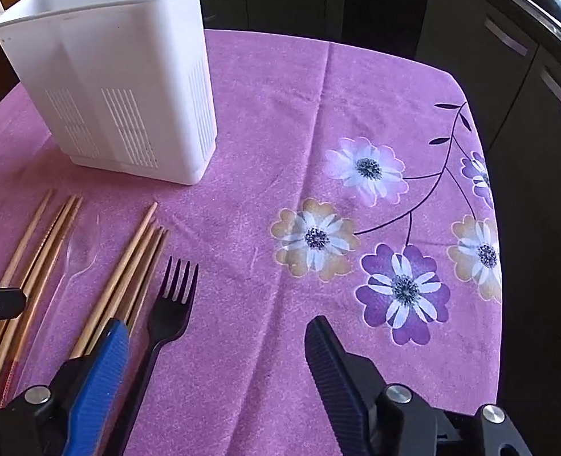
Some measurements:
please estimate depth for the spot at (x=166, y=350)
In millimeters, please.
199 millimeters.
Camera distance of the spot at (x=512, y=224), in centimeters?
61.9 centimeters.
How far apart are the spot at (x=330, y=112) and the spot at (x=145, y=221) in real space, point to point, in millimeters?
198 millimeters.
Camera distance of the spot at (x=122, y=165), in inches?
10.3 inches.
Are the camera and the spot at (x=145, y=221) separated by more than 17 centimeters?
Yes.
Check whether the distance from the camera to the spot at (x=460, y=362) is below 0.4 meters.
Yes.
